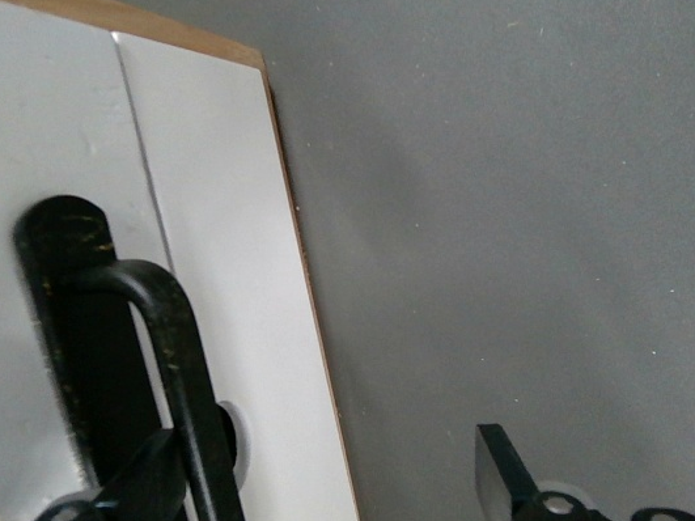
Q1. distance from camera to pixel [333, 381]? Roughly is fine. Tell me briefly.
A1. It's 31 cm away.

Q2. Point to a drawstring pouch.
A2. No drawstring pouch in view, so I can't say.

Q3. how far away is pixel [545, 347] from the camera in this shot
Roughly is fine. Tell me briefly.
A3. That's 26 cm.

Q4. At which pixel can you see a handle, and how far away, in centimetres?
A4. [185, 368], 13 cm

